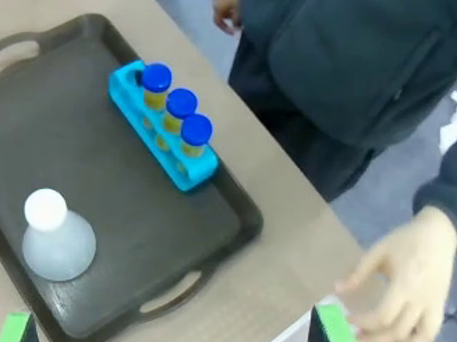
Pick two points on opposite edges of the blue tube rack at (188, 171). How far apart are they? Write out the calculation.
Actual size ~ 17.5 cm
Edges: (118, 68), (204, 181)
Size in the image = sqrt((204 - 118)**2 + (181 - 68)**2) = 142 px
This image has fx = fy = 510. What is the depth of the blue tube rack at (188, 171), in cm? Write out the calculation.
Depth = focal length * actual size / size in the image = 510 * 17.5 / 142 = 62.9 cm
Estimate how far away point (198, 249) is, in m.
0.596
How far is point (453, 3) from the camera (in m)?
0.456
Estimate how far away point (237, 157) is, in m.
0.653
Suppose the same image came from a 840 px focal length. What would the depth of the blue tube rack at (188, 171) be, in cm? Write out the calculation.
Depth = focal length * actual size / size in the image = 840 * 17.5 / 142 = 103.5 cm
